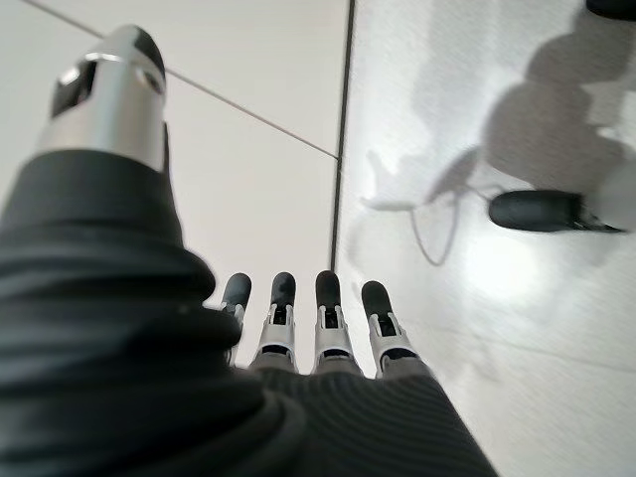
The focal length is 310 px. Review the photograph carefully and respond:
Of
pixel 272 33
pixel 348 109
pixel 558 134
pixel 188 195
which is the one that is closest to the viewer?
pixel 188 195

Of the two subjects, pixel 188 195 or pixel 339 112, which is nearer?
pixel 188 195

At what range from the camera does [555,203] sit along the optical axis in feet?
1.509

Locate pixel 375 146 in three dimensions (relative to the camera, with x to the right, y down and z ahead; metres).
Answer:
(0.150, -0.142, 0.597)

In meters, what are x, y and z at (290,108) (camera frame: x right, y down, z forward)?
(-0.008, -0.152, 0.424)

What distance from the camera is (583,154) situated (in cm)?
47.2

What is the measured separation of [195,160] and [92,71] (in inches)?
9.24

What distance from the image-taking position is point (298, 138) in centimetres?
45.1

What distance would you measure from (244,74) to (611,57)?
527mm

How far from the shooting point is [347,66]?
0.606 meters

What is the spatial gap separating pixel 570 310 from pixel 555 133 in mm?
268

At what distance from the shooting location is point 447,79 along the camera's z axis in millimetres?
548

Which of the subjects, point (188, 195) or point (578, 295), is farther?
point (578, 295)

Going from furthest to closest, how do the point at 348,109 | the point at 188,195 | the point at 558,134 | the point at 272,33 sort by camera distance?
the point at 348,109
the point at 558,134
the point at 272,33
the point at 188,195

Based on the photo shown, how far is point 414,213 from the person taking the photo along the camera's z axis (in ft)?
1.862

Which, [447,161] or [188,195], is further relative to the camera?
[447,161]

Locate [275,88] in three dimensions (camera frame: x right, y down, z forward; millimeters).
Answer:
(-26, -164, 391)

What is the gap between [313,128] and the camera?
48.3 cm

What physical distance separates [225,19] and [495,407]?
0.662 metres

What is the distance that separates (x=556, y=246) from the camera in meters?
0.484

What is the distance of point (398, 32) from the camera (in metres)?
0.582

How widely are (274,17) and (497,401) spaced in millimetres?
649

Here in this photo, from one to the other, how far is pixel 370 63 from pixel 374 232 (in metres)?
0.322
